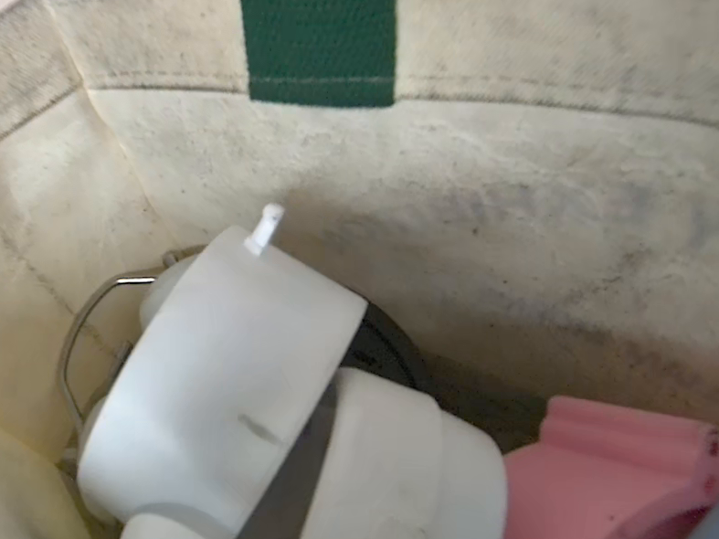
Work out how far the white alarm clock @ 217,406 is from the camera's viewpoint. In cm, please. ~13.6 cm.
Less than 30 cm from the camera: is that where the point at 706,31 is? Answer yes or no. Yes.
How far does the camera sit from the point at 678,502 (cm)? ~15.7 cm.
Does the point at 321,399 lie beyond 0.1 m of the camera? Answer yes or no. Yes.
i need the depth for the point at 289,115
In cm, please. ~17.7 cm.
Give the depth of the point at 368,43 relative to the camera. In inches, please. ~6.2 in.
